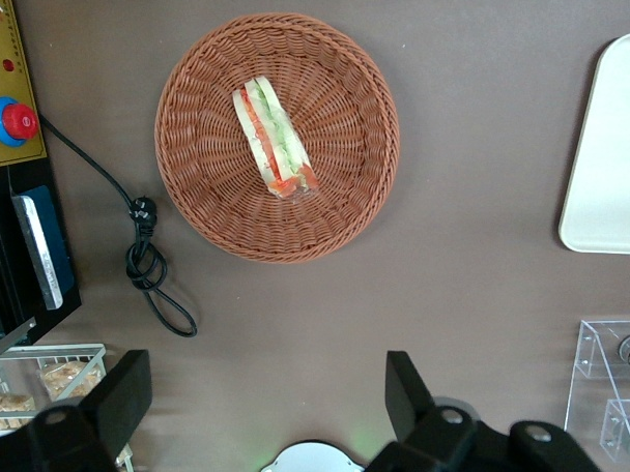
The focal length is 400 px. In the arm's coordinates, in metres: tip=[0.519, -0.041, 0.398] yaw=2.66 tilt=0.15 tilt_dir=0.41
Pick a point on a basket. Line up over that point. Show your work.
Basket: pixel (200, 198)
Where the gripper would land: (317, 188)
Offset right in the image ≈ -0.152 m
Offset up in the image ≈ -0.011 m
Image right, in the arm's axes = (cos(yaw), sin(yaw)) = (cos(2.66), sin(2.66)) = (-0.886, 0.463)
Image up, in the arm's axes = (-sin(yaw), cos(yaw)) = (-0.463, -0.886)
Move = offset right × image right + offset up × image up = -0.152 × (-0.886, 0.463) + (-0.011) × (-0.463, -0.886) = (0.140, -0.061) m
New position = tip + move = (0.519, -0.041) + (0.140, -0.061) = (0.659, -0.102) m
Length of the move = √(0.140² + (-0.061)²) = 0.153 m
Already lined up (within 0.02 m)? 0.153 ≥ 0.02, so no
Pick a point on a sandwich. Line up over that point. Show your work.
Sandwich: pixel (274, 139)
Where the gripper would land: (317, 188)
Offset right in the image ≈ -0.044 m
Offset up in the image ≈ 0.069 m
Image right, in the arm's axes = (cos(yaw), sin(yaw)) = (cos(2.66), sin(2.66)) = (-0.886, 0.463)
Image up, in the arm's axes = (-sin(yaw), cos(yaw)) = (-0.463, -0.886)
Move = offset right × image right + offset up × image up = -0.044 × (-0.886, 0.463) + 0.069 × (-0.463, -0.886) = (0.007, -0.082) m
New position = tip + move = (0.519, -0.041) + (0.007, -0.082) = (0.526, -0.123) m
Length of the move = √(0.007² + (-0.082)²) = 0.082 m
Already lined up (within 0.02 m)? 0.082 ≥ 0.02, so no
